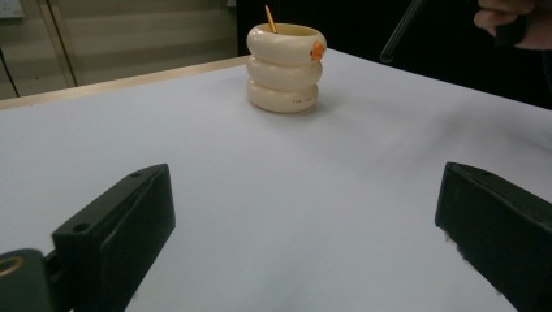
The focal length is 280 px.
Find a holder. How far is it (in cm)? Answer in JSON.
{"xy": [284, 69], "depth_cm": 34.5}
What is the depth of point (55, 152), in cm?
26.9
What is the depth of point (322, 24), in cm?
123.7
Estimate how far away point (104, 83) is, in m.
0.466
